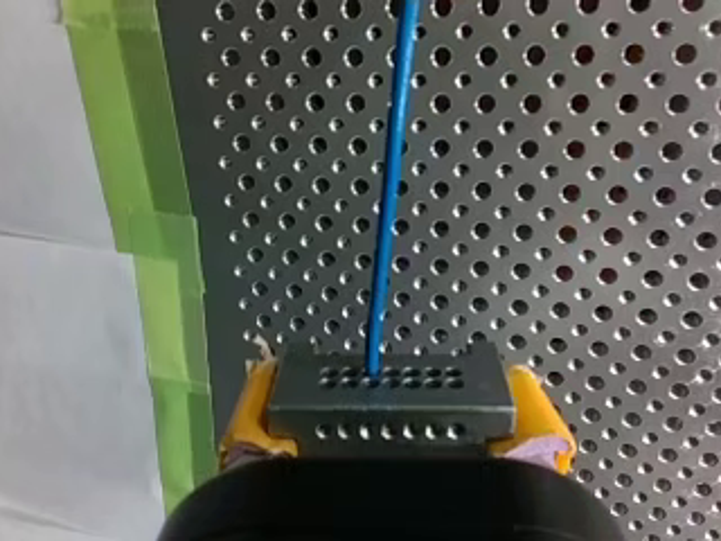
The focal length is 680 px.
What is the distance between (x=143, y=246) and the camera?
0.384 metres

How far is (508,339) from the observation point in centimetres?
34.9

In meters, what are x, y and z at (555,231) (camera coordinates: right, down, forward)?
(0.092, -0.019, 0.320)

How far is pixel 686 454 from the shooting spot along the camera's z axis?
0.349 metres

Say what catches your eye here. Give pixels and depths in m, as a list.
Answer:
- white sheet (3,339): 0.450 m

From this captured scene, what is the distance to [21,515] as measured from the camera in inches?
20.92

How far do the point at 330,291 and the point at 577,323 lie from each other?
0.428 ft

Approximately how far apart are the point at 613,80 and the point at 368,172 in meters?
0.117

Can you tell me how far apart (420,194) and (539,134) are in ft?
0.204

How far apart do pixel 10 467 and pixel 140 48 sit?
0.345 m

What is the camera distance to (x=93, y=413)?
0.454 meters

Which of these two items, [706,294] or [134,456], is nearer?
[706,294]

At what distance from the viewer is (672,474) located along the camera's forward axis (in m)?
0.356

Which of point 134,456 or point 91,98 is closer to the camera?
point 91,98

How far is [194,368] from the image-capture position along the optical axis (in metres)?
0.409

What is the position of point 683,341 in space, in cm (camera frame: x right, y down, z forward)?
(15.7, 3.4, 32.5)

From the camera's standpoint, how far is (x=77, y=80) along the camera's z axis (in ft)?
1.157

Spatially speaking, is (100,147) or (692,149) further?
(100,147)
